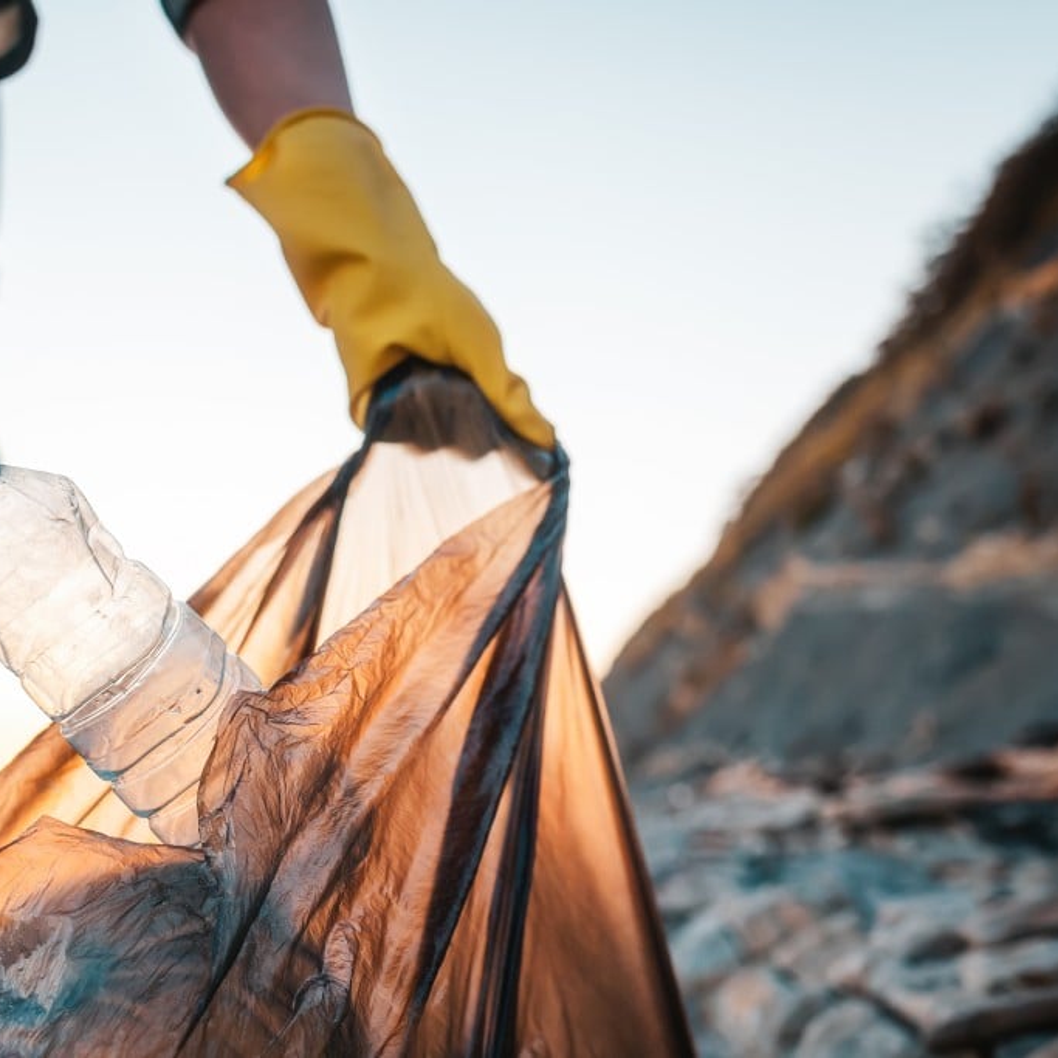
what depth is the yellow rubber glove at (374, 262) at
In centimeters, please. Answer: 75.0 centimetres
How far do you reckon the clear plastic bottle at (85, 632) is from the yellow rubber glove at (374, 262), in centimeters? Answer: 20.2 centimetres
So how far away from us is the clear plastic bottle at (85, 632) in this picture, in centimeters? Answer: 73.0 centimetres
